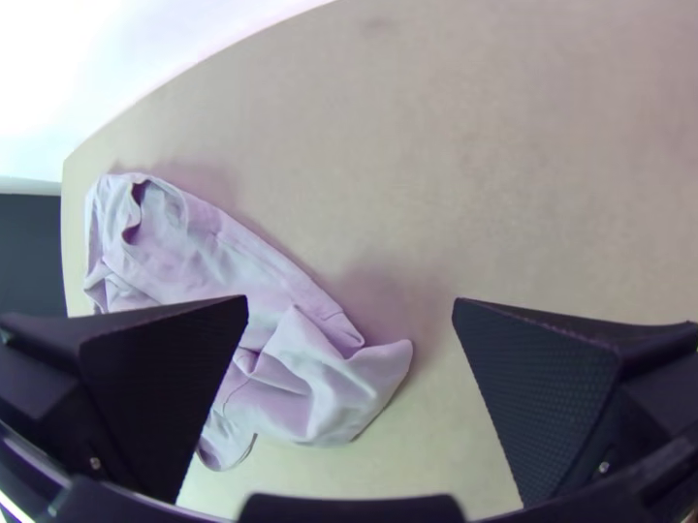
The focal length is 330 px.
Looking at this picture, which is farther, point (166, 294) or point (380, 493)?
point (166, 294)

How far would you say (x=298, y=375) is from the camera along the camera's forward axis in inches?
9.29

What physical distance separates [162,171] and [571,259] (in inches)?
15.81

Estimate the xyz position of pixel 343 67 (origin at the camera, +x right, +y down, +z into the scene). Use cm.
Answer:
(-0.4, -14.1, 21.4)

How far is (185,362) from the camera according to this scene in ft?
0.233

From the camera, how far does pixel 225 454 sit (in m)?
0.338

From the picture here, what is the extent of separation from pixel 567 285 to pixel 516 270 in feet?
0.111

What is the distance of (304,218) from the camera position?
243mm

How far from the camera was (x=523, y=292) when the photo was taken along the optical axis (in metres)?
0.178

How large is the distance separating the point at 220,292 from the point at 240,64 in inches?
8.57

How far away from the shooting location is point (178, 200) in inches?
12.18

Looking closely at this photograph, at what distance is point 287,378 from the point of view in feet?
0.811

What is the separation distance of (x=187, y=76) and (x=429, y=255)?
0.330 meters

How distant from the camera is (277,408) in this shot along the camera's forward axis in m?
0.255

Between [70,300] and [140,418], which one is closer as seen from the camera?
[140,418]

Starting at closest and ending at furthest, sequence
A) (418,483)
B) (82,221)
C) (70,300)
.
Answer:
(418,483) < (82,221) < (70,300)

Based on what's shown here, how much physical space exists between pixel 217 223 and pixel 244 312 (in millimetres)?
216

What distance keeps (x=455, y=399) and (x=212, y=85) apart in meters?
0.352

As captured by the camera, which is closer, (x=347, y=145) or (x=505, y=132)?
(x=505, y=132)

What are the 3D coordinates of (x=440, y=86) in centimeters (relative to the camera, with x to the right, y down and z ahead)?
(5.8, -10.9, 18.4)

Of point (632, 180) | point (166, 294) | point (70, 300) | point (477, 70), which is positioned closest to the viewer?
point (632, 180)

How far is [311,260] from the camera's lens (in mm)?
245

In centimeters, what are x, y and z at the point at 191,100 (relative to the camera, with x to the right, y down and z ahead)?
(-17.4, -17.1, 30.3)
